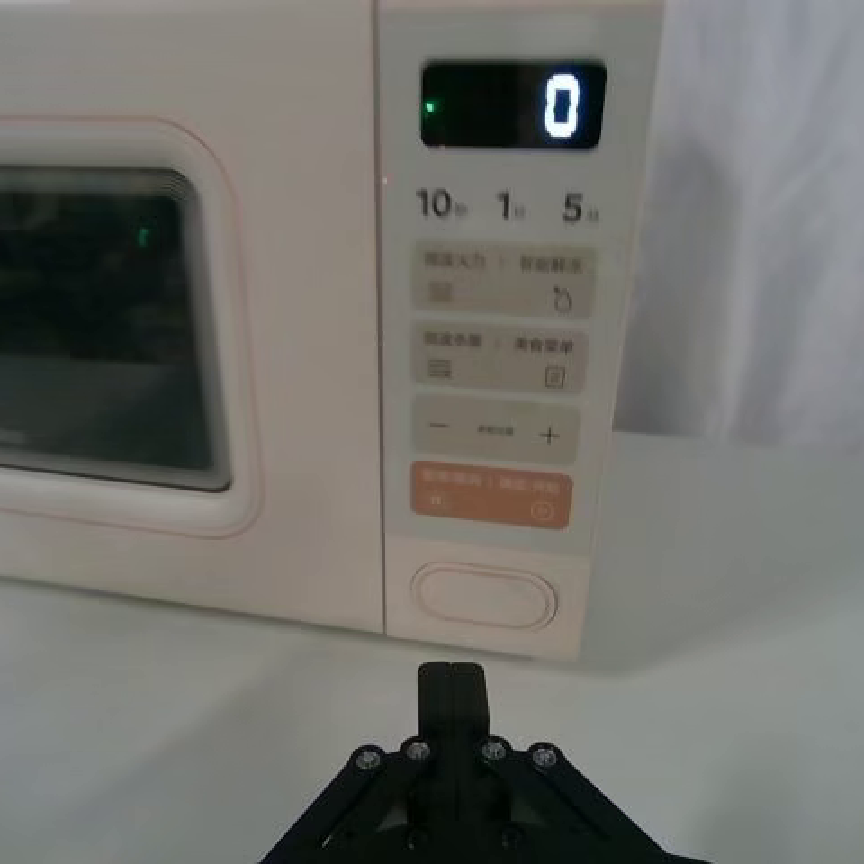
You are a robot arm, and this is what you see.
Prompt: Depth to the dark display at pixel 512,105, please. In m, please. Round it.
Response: 0.20

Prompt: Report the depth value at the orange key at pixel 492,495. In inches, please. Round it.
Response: 10

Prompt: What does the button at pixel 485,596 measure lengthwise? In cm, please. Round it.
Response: 6

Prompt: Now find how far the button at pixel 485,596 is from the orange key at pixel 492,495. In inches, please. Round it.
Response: 2

